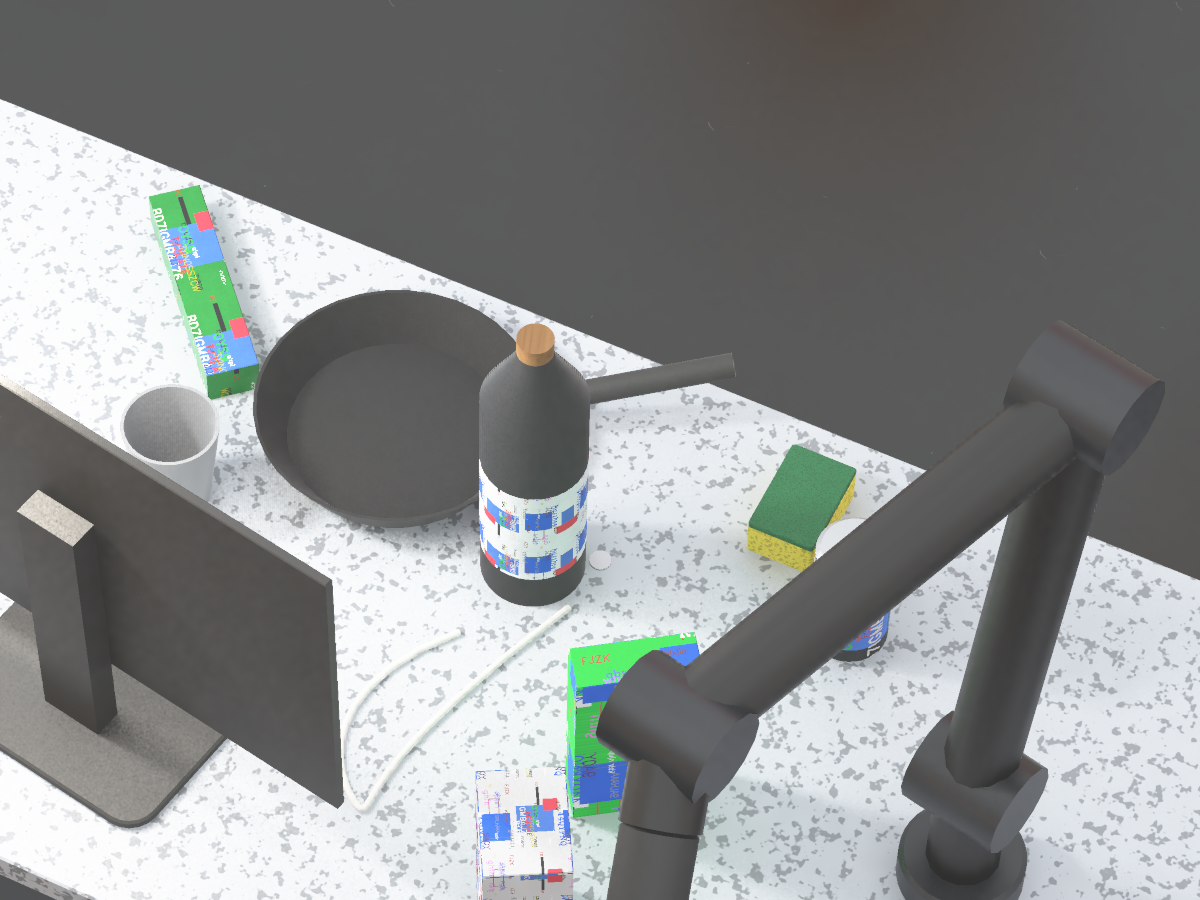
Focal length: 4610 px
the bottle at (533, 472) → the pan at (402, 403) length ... 0.3 m
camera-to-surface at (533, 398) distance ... 3.6 m
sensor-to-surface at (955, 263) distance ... 4.8 m
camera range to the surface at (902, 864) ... 3.6 m
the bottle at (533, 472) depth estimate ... 3.6 m
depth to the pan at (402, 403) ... 3.9 m
